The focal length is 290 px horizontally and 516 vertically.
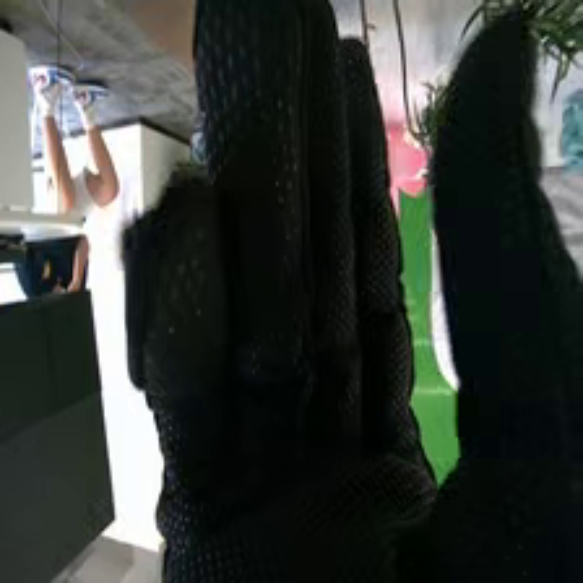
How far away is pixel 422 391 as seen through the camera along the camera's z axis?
1.051 meters

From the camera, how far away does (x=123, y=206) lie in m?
2.517

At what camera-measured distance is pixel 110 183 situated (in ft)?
7.055

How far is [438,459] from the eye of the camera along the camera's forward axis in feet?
3.466

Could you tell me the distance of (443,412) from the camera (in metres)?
1.039

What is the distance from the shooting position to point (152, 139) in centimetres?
265.3

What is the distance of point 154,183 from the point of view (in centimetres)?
267.8
